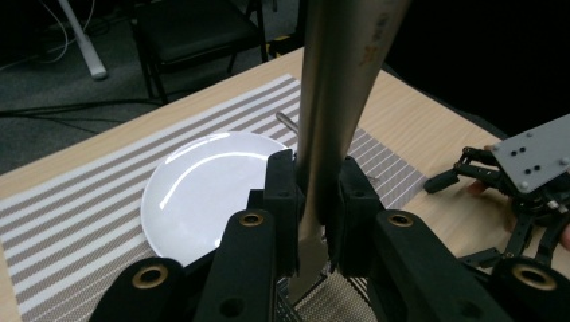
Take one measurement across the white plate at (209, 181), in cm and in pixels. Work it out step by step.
Real span ≈ 18.5 cm
Edges: (154, 249), (245, 132)
Apparent span = √((245 - 154)² + (249 - 132)²) = 148 px
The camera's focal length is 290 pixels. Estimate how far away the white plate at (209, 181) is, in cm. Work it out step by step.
Depth = focal length · real span / apparent span = 290 · 18.5 / 148 = 36.2 cm
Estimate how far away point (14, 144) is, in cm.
119.0
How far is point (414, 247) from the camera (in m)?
0.062
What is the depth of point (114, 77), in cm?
149.6
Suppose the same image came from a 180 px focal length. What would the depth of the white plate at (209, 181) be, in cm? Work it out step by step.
Depth = focal length · real span / apparent span = 180 · 18.5 / 148 = 22.5 cm
